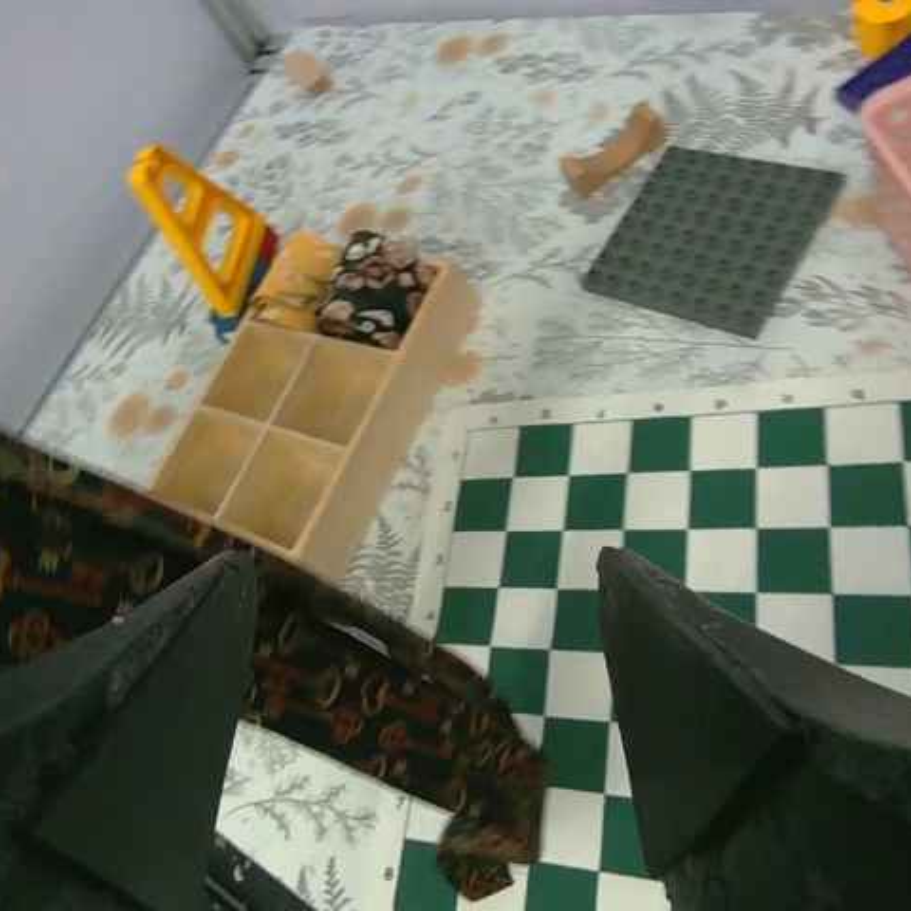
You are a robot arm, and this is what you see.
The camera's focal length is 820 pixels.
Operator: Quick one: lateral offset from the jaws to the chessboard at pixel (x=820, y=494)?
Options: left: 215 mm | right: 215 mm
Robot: right: 215 mm
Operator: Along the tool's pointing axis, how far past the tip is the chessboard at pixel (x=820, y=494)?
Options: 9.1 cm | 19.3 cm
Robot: 19.3 cm
